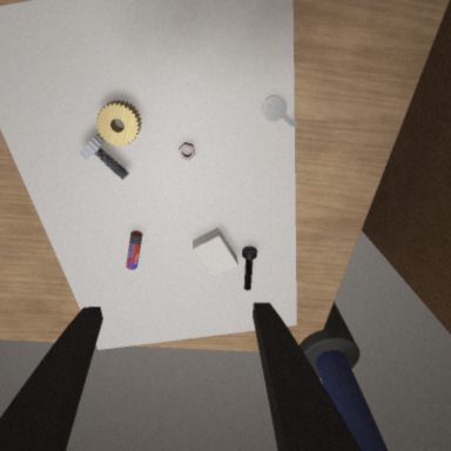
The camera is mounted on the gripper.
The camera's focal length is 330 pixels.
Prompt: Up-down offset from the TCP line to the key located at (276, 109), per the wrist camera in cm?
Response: The tool-frame vertical offset from the gripper line to the key located at (276, 109) comes out to 4 cm up.

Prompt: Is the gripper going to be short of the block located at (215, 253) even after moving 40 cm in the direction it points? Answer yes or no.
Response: No

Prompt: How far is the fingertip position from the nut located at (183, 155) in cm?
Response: The gap from the gripper tips to the nut located at (183, 155) is around 23 cm.

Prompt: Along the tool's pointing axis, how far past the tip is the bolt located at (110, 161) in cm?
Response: Along where the gripper points, the separation between its tips and the bolt located at (110, 161) is 22 cm.

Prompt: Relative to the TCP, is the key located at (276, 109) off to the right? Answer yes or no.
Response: Yes

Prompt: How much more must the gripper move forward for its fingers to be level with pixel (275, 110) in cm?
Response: Along the gripper's pointing direction, pixel (275, 110) lies ahead of the fingertips by 23 cm.

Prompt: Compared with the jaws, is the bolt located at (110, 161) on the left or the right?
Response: To bring the tool in line with the bolt located at (110, 161), nudge it left.

